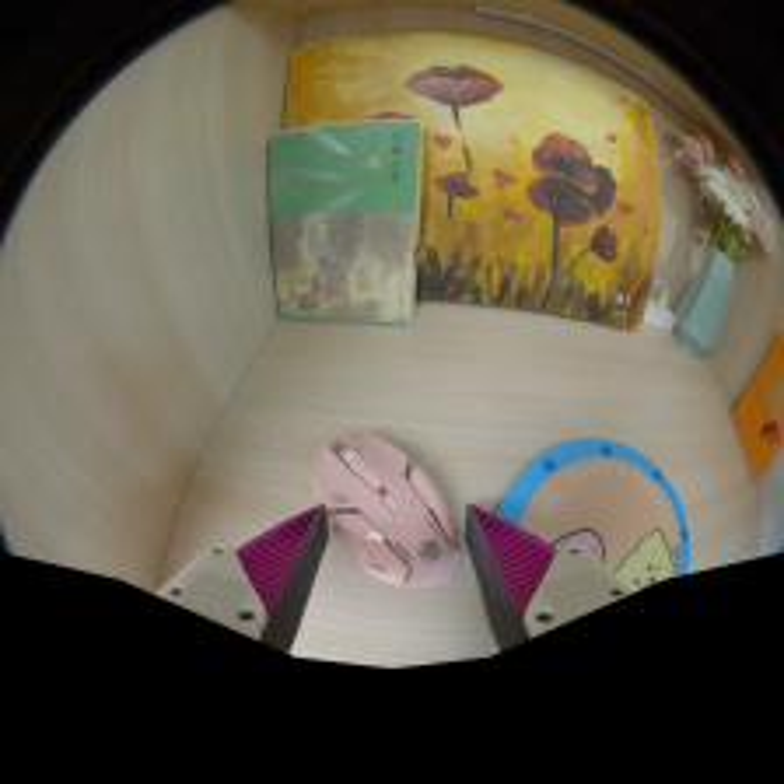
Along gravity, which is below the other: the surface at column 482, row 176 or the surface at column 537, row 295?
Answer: surface at column 537, row 295
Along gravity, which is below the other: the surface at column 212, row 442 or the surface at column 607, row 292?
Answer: surface at column 212, row 442
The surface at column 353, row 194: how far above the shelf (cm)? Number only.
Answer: 14.7
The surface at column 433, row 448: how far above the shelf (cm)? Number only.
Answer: 0.0
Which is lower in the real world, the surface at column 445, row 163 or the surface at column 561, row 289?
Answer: surface at column 561, row 289
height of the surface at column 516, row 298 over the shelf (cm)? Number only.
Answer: 2.3
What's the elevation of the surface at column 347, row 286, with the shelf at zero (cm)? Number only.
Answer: 4.5
